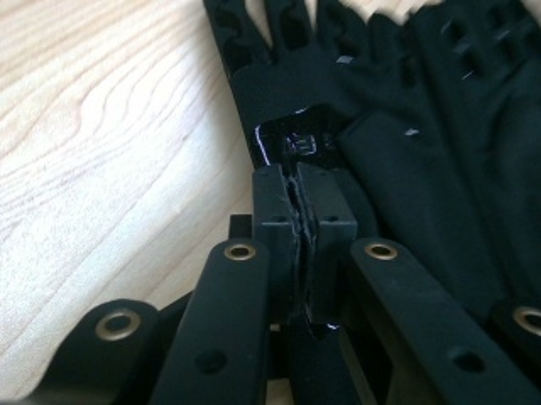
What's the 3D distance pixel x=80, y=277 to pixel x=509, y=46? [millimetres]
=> 218
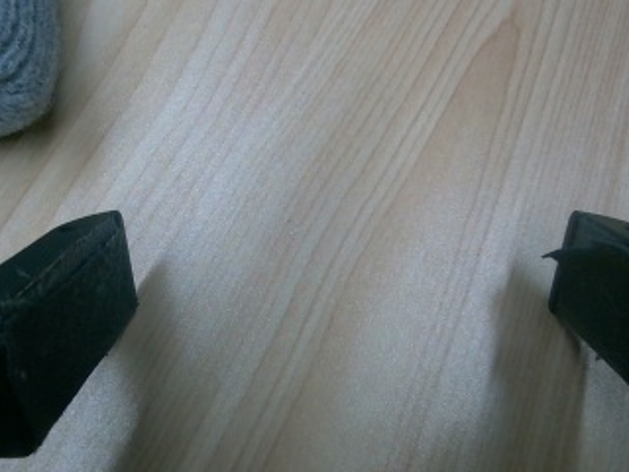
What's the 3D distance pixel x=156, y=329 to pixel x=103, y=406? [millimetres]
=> 18
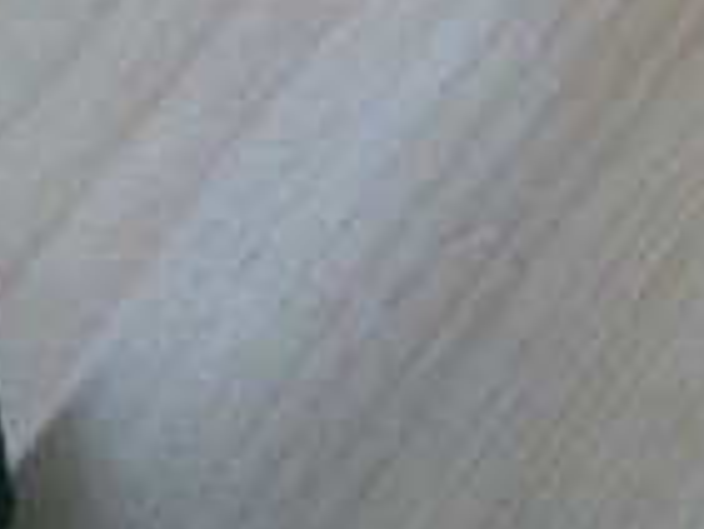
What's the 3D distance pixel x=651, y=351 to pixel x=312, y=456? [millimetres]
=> 32
